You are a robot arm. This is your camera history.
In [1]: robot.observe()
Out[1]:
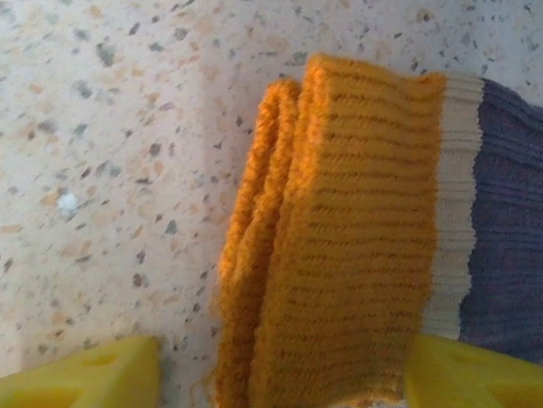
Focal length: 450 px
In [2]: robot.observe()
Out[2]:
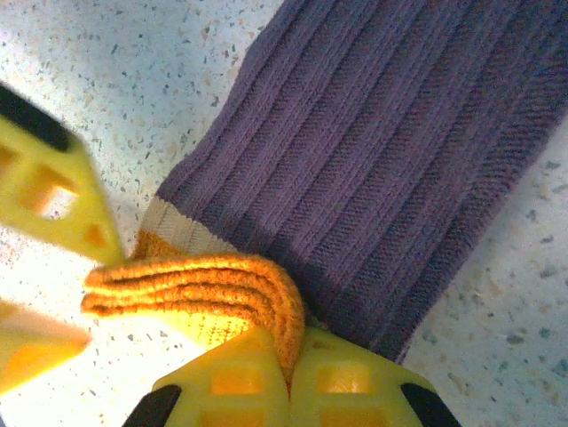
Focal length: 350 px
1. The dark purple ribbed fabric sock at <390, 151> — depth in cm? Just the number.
8.8
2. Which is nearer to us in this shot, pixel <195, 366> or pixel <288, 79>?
pixel <195, 366>
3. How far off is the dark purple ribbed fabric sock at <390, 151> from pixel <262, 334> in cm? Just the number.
5.6
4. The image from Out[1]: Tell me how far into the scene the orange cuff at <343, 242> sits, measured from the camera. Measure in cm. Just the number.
8.9
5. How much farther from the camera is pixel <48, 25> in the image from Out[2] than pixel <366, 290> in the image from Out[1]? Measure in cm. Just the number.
6.4
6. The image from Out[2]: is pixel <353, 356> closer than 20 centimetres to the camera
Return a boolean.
true
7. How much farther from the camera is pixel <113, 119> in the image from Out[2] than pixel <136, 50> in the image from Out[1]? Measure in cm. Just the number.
5.1
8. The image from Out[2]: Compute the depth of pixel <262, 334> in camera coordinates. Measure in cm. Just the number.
8.6
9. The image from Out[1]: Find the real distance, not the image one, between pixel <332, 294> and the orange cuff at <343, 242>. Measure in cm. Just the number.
1.1
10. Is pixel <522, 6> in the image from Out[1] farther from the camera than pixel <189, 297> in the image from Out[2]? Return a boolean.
true
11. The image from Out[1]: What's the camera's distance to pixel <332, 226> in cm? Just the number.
8.7
